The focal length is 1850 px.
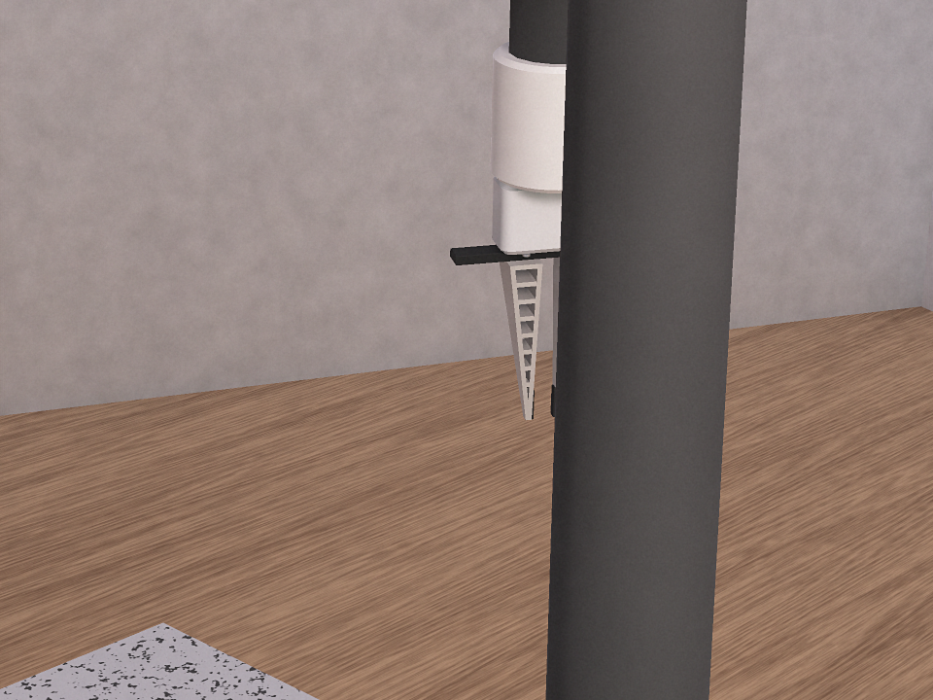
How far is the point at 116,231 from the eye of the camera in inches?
137.22

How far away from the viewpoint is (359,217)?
367.9cm

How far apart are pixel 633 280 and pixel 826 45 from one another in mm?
3586

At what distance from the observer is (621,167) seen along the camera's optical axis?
548mm

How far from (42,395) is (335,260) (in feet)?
2.066

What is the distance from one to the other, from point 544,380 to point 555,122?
2733 mm

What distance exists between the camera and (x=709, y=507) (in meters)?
0.583

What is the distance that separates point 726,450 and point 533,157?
7.924 feet

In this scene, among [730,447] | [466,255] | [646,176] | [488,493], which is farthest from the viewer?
[730,447]

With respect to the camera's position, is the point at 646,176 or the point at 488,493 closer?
the point at 646,176

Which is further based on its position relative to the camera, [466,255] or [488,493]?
[488,493]

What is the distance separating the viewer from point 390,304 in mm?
3763

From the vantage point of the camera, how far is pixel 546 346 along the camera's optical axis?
394.3 cm

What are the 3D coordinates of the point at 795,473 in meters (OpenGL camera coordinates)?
(0.587, -0.221, -3.299)

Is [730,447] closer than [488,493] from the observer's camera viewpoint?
No

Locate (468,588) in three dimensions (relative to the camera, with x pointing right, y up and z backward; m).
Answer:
(0.004, -0.364, -2.821)

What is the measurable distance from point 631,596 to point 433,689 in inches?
77.87

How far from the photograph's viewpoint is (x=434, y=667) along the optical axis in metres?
2.577

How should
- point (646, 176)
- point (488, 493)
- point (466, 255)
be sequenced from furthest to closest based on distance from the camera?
point (488, 493) > point (466, 255) > point (646, 176)

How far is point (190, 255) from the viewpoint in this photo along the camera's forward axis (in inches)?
140.12

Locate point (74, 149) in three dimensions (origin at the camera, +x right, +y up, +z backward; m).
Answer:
(-0.722, 0.370, -3.407)

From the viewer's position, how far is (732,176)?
1.844 feet

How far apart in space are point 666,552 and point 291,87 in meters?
3.046
